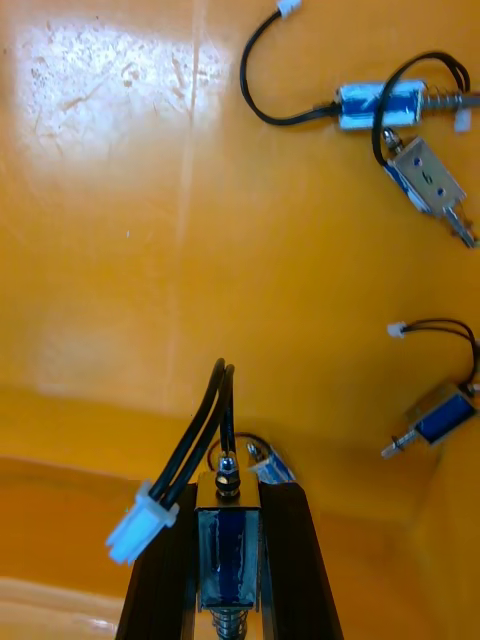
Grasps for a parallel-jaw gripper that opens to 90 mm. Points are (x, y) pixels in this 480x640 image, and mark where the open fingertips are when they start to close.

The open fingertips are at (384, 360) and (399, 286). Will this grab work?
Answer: Yes

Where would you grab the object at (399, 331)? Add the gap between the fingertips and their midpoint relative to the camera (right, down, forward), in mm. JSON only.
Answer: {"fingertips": [[398, 357], [408, 291]], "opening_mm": 34, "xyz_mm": [82, 7, 185]}

